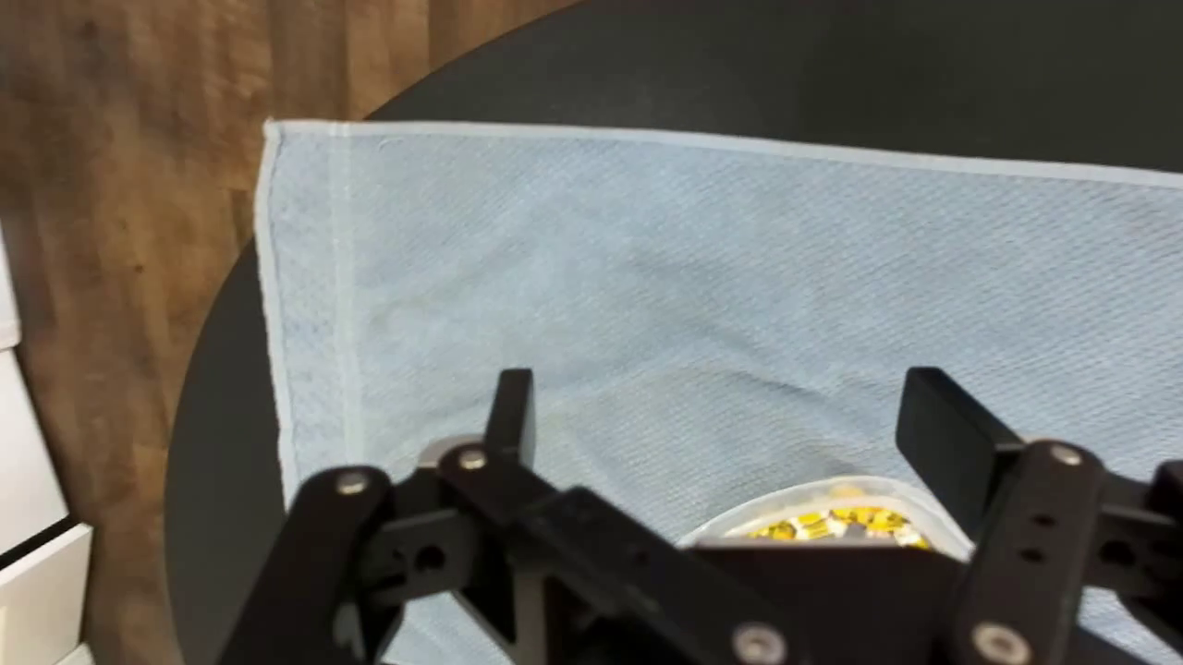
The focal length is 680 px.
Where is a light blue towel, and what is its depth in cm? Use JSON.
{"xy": [721, 278], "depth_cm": 37.0}
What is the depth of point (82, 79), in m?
1.463
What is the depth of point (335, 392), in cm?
45.9
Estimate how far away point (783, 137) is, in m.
0.344
